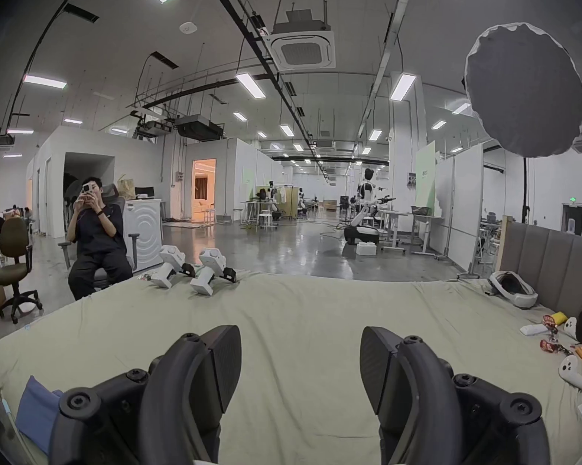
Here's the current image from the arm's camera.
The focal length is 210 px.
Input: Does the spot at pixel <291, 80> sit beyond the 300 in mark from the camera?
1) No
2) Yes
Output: 1
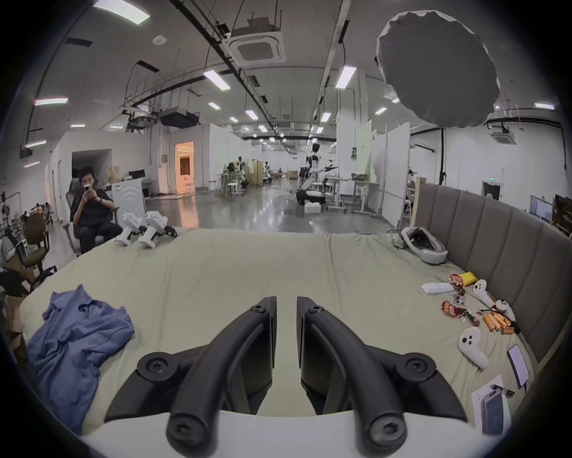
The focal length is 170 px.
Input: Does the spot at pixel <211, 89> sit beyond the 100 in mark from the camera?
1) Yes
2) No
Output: 1
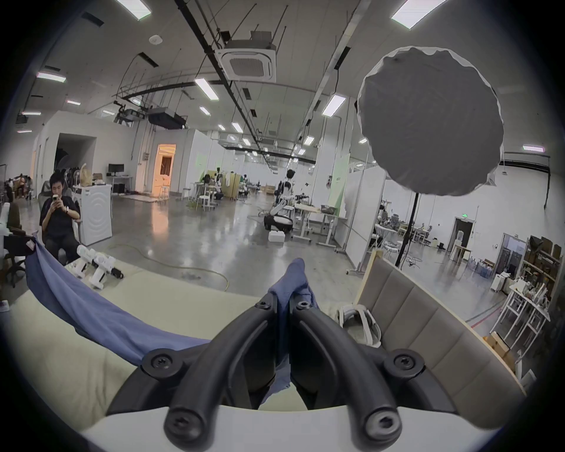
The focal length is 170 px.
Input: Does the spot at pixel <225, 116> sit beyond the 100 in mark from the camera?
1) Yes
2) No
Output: 1
